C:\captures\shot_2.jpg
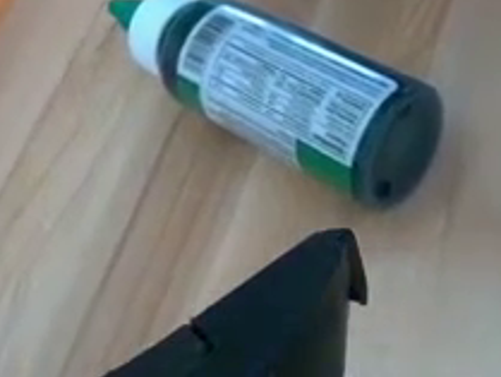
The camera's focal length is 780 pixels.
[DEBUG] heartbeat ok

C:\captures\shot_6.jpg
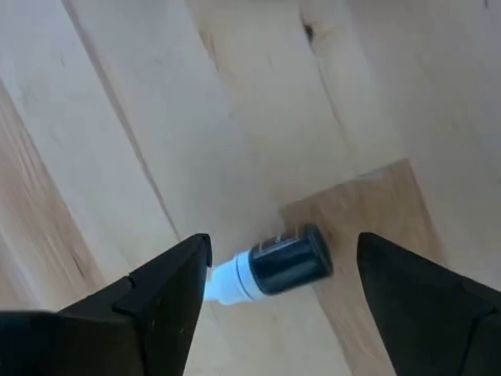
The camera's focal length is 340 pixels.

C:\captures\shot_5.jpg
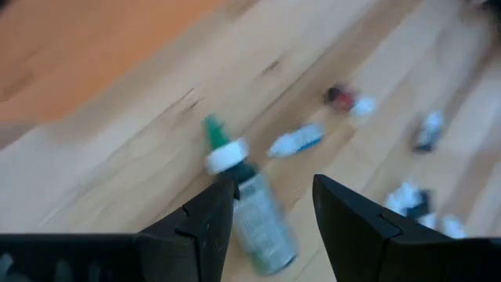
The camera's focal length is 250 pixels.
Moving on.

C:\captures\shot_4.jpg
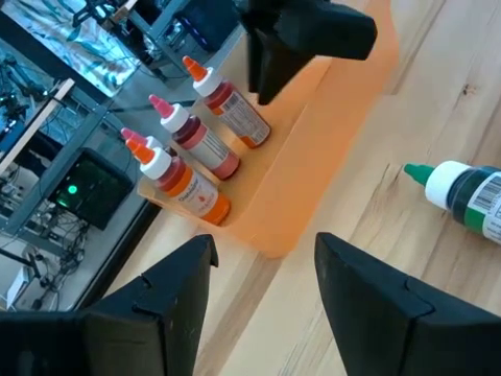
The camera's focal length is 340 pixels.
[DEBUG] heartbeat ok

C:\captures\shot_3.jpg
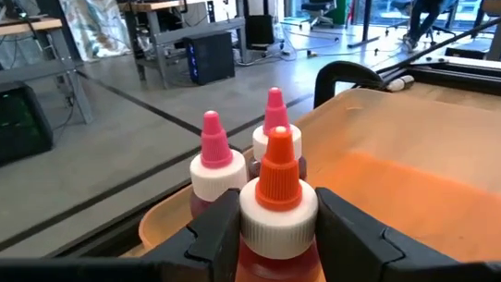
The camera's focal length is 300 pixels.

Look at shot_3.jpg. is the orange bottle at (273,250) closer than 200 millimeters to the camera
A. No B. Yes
B
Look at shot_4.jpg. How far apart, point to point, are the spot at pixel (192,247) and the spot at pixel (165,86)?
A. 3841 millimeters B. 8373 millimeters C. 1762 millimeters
A
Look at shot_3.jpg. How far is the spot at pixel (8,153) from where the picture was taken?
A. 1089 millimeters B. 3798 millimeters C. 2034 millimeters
C
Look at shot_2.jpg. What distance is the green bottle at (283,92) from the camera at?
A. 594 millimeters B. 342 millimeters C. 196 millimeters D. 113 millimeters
C
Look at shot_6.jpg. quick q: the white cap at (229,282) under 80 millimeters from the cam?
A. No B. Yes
A
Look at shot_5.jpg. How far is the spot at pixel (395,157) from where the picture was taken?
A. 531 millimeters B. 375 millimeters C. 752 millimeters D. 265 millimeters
D
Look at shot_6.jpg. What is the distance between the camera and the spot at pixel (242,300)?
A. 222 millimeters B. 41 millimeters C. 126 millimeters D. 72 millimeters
C
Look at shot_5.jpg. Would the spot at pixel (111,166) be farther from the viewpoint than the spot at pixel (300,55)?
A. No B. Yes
A
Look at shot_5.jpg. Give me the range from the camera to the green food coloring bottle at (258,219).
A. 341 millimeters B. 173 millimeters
B
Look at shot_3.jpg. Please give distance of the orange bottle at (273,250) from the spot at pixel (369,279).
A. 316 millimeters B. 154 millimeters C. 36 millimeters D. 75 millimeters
C
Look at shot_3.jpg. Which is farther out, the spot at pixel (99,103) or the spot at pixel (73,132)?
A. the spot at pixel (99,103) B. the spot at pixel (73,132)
A
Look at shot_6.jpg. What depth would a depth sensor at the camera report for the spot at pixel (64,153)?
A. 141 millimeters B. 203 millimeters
A
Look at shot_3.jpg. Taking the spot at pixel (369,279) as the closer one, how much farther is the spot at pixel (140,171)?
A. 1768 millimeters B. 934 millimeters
A
